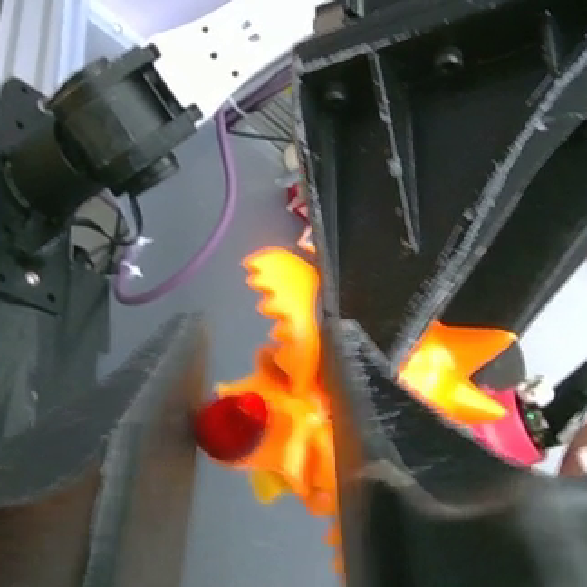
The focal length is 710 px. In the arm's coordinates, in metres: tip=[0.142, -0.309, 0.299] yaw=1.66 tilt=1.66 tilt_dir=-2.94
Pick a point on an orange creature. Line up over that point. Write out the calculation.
Orange creature: at (265, 424)
Going straight down, the gripper lands at: (264, 325)
Error right in the image ≈ 0.001 m
Error up in the image ≈ -0.024 m
Image right, in the arm's axes = (cos(yaw), sin(yaw)) = (cos(1.66), sin(1.66)) = (-0.089, 0.996)
Image up, in the arm's axes = (-sin(yaw), cos(yaw)) = (-0.996, -0.089)
Move = error right * image right + error up * image up = 0.001 * (-0.089, 0.996) + (-0.024) * (-0.996, -0.089) = (0.024, 0.003) m
Goal = tip + move = (0.142, -0.309) + (0.024, 0.003) = (0.166, -0.306) m
Distance to move = sqrt(0.024^2 + 0.003^2) = 0.024 m
Lined up already (within 0.02 m)? 0.024 >= 0.02, so no
